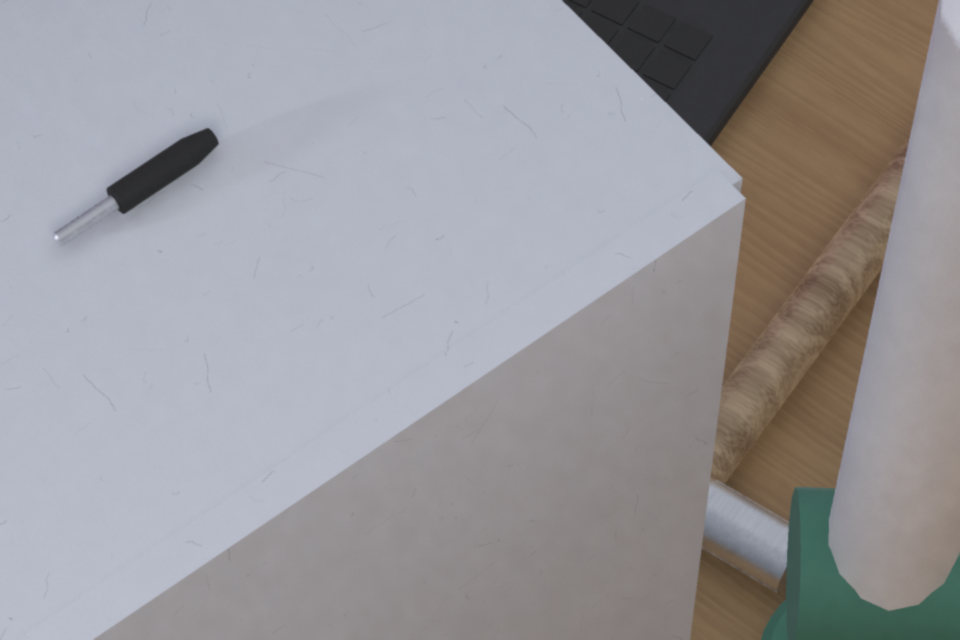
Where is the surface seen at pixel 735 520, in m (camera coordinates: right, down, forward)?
(0.102, 0.080, 1.125)

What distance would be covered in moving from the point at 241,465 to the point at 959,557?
0.409 m

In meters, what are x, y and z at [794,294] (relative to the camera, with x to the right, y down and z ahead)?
(0.132, -0.011, 1.188)

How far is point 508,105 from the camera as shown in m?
0.705

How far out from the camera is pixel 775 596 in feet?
3.729

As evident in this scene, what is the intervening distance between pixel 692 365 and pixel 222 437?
0.145m

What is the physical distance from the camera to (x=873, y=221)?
1.202m

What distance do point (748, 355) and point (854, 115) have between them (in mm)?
150

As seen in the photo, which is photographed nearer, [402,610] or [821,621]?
[402,610]

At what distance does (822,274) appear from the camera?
1.188 meters

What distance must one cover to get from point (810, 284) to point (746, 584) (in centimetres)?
13.4

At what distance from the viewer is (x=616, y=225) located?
68.5 cm

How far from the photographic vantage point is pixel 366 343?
66.8cm

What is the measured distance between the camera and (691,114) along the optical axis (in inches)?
49.16

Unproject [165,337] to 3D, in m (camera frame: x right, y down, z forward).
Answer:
(-0.075, 0.004, 0.669)

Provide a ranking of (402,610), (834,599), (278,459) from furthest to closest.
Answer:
(834,599), (402,610), (278,459)

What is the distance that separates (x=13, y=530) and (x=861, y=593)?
42.3 centimetres

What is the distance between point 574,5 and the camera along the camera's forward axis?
4.204 feet

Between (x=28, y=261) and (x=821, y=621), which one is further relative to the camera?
(x=821, y=621)

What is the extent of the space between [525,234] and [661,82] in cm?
58.3

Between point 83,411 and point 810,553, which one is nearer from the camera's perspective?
point 83,411

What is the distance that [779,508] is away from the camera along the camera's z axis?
1158 millimetres

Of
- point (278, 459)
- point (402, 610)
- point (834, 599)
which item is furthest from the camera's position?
point (834, 599)
